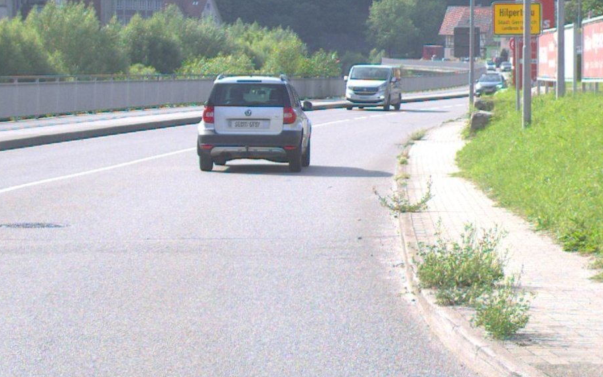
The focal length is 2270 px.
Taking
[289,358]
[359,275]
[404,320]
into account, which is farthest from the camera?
[359,275]

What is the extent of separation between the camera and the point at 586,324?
13.4 m

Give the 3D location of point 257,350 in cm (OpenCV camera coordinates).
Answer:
(-26, 93, 1328)

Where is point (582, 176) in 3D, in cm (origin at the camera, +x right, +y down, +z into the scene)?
(308, -12, 2489)

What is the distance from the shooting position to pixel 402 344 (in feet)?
44.2

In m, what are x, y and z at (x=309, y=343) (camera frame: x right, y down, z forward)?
(0.05, 0.92, 13.60)

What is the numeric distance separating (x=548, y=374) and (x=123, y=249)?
34.3 ft

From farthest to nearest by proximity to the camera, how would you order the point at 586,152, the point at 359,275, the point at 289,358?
the point at 586,152 → the point at 359,275 → the point at 289,358

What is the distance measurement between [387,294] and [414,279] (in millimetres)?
1298

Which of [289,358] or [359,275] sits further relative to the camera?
[359,275]

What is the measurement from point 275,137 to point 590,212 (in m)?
16.9

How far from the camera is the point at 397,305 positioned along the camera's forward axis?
15.8 metres

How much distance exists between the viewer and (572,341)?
12485 millimetres

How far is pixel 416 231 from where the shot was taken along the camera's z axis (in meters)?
23.3

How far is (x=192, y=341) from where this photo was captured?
13.8 m

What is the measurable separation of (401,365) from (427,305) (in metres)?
3.28

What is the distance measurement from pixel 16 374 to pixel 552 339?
9.57 ft

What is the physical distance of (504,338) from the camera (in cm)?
1227

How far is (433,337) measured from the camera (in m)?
13.8

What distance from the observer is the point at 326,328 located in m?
14.3

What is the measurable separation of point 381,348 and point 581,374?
2.41 metres

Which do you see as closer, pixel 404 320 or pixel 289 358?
pixel 289 358
